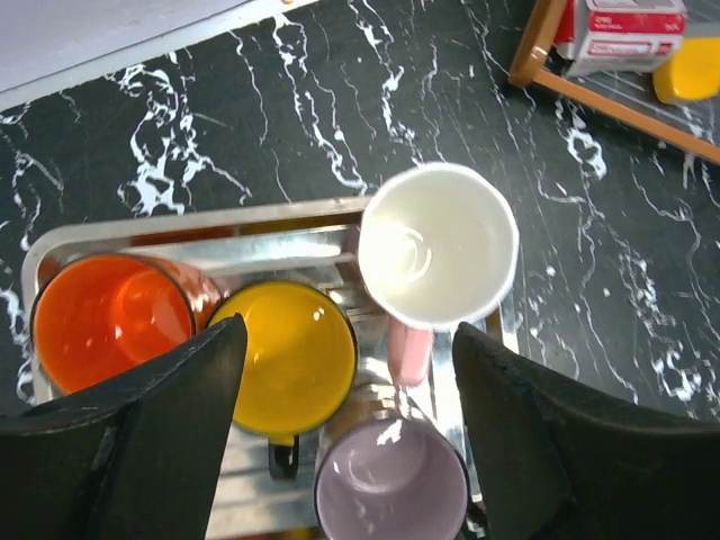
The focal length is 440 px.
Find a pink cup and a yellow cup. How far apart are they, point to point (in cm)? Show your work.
Pink cup: pixel (458, 270), depth ≈ 24.8 cm
Yellow cup: pixel (300, 359), depth ≈ 25.0 cm
Offset in the image plane ≈ 10.2 cm
Depth offset = 25.0 − 24.8 = 0.2 cm
Total distance = √(offset in the image plane² + depth offset²) = √(10.2² + 0.2²) = 10.2 cm
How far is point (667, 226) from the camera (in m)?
0.347
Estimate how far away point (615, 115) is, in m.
0.317
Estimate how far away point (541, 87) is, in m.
0.340
